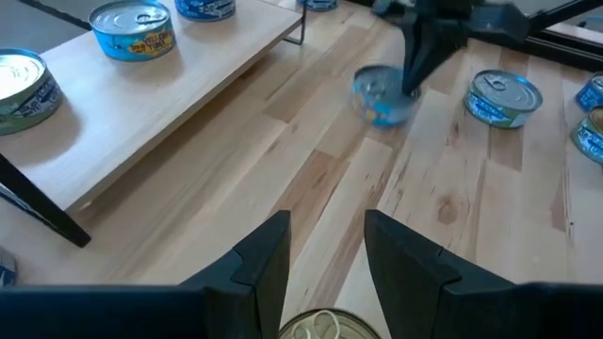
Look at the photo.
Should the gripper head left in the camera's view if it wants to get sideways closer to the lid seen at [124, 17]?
yes
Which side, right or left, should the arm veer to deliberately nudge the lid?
left
